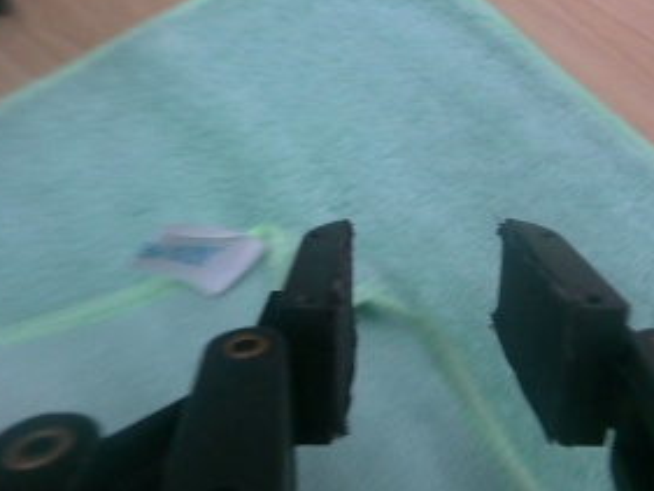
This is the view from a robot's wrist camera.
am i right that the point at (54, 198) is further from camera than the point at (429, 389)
Yes
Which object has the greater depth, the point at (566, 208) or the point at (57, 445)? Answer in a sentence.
Between the point at (566, 208) and the point at (57, 445), the greater distance from the camera belongs to the point at (566, 208).
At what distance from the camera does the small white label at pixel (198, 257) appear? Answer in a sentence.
The small white label at pixel (198, 257) appears at a camera distance of 16.7 cm.
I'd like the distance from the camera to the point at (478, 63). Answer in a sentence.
The point at (478, 63) is at a depth of 18.4 cm.
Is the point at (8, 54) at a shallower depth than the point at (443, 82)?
No
